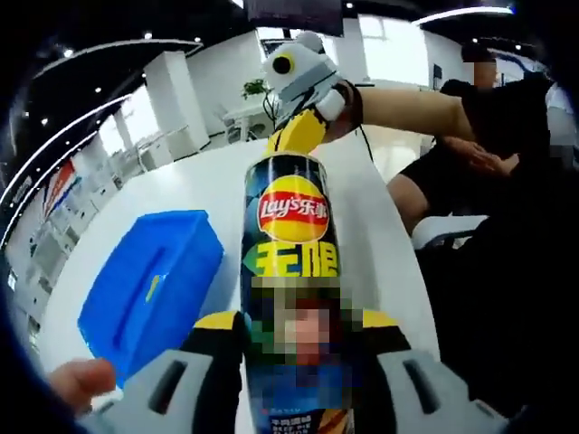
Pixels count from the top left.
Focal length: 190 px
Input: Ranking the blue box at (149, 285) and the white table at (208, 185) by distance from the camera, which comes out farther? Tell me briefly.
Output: The white table.
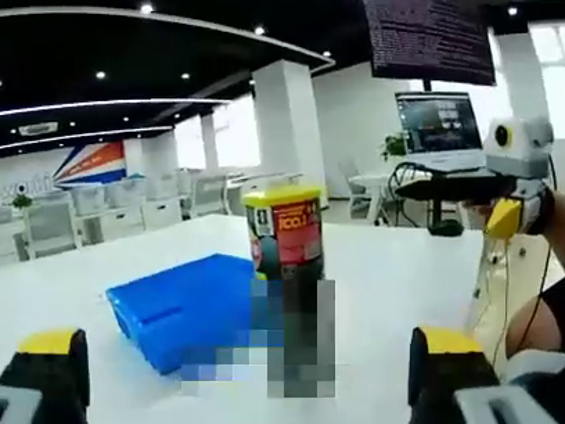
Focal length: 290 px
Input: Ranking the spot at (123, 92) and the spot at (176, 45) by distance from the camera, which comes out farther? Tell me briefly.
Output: The spot at (123, 92).
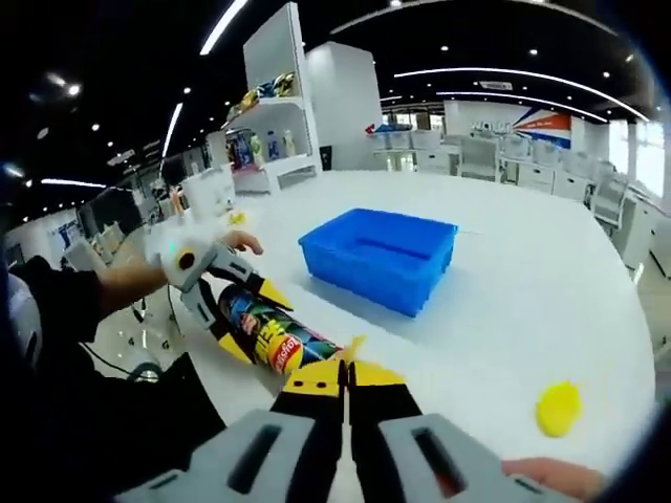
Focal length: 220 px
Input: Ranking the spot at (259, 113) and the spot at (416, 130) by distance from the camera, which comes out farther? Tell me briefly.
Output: The spot at (416, 130).
